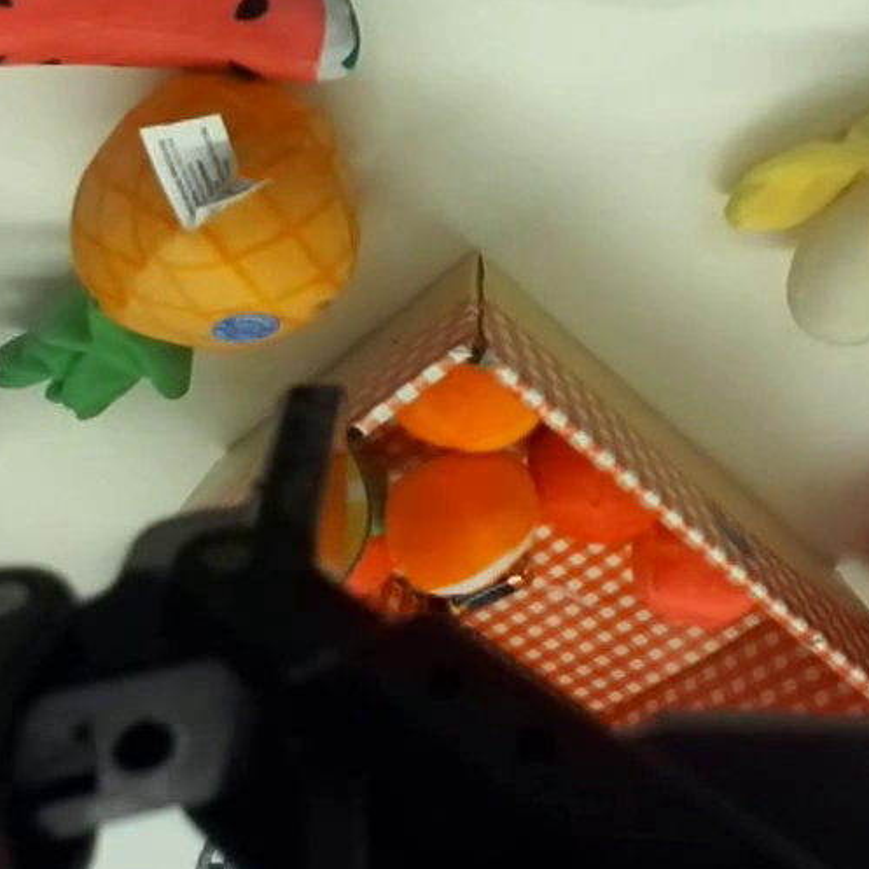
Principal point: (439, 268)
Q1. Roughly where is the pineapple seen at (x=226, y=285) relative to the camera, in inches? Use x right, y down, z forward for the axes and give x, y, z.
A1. (-2.4, 0.2, 14.4)

